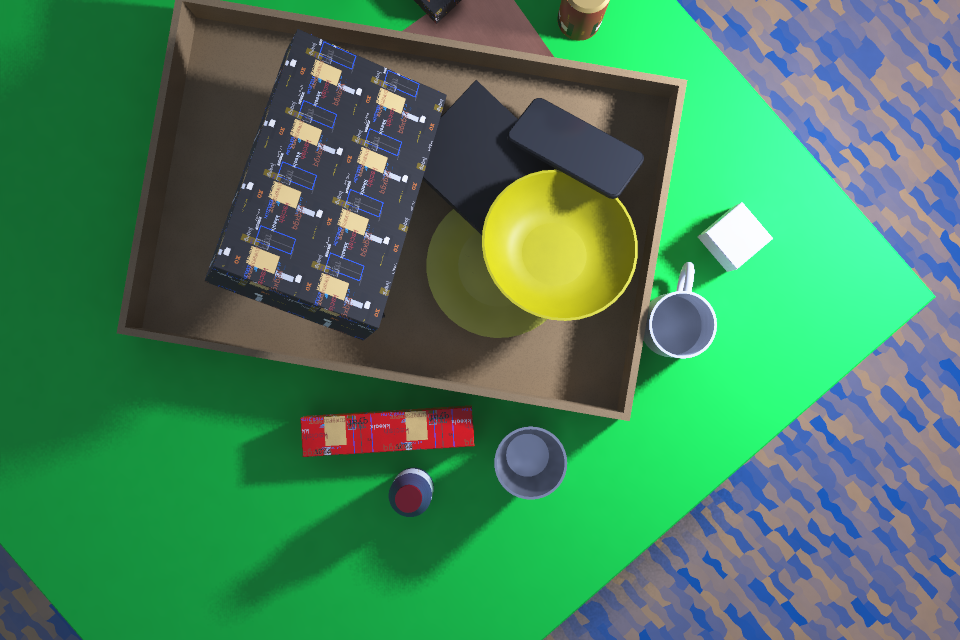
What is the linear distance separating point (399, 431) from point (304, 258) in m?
0.267

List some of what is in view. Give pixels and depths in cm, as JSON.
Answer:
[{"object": "phone", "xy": [575, 148], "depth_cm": 142.2}, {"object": "box", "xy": [328, 188], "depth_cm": 131.8}]

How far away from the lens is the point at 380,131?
1.361m

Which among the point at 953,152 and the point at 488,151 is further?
the point at 953,152

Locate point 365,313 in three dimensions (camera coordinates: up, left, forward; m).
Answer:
(0.007, 0.121, 1.297)

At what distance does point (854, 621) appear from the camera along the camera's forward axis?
7.186 feet

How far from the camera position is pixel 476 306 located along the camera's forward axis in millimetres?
1478

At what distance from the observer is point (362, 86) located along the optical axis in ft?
4.486

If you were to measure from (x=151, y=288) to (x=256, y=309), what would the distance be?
0.426 feet

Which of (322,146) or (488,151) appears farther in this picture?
(488,151)

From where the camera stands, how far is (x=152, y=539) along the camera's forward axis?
148.4cm

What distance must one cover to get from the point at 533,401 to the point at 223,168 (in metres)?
0.471

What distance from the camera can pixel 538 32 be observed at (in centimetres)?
149.4

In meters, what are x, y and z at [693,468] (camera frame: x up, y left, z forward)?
(-0.180, -0.259, 1.485)

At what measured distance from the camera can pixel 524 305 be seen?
1.380 m

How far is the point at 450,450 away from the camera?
1.486 m

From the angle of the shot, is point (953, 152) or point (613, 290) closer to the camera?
point (613, 290)

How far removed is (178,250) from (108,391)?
0.191 m
